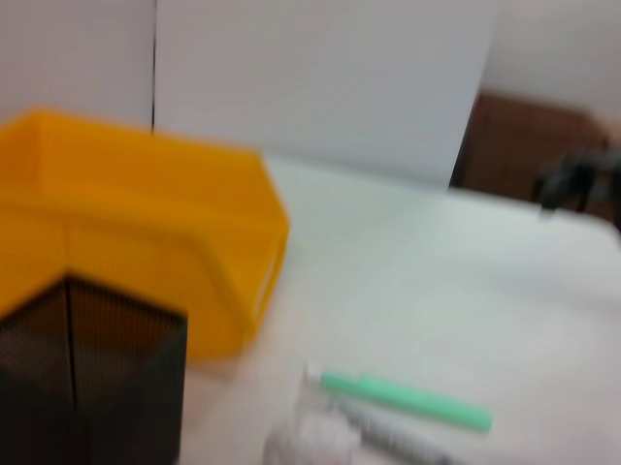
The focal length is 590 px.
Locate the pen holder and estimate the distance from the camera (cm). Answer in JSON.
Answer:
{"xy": [88, 379], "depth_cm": 33.9}

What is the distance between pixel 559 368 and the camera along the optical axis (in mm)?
487

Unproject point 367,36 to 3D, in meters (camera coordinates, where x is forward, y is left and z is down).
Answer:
(0.718, -0.076, -0.241)

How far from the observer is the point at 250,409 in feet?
1.299

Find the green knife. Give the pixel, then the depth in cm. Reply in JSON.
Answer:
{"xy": [408, 399], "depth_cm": 42.4}

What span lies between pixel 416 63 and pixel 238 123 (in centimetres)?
24.7

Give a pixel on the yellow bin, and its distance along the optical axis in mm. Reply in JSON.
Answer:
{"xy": [147, 223], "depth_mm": 353}

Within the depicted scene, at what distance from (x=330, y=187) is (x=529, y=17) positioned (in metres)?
2.143

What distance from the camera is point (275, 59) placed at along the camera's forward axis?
29.58 inches

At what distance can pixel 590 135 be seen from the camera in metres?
2.552

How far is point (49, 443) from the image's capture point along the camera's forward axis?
9.76 inches

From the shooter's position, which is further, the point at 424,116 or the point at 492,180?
the point at 492,180

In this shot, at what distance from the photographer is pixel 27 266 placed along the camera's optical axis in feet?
1.264

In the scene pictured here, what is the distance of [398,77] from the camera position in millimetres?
734

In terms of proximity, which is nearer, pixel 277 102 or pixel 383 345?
pixel 383 345

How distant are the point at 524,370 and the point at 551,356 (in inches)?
1.50

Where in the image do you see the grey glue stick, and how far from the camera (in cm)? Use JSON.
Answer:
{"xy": [398, 445], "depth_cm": 38.4}

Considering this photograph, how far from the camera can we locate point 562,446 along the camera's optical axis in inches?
16.07

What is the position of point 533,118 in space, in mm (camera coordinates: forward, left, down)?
(2655, -1020, -521)

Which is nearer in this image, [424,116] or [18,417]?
[18,417]

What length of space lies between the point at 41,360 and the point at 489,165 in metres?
2.454

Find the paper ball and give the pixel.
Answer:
(310,449)
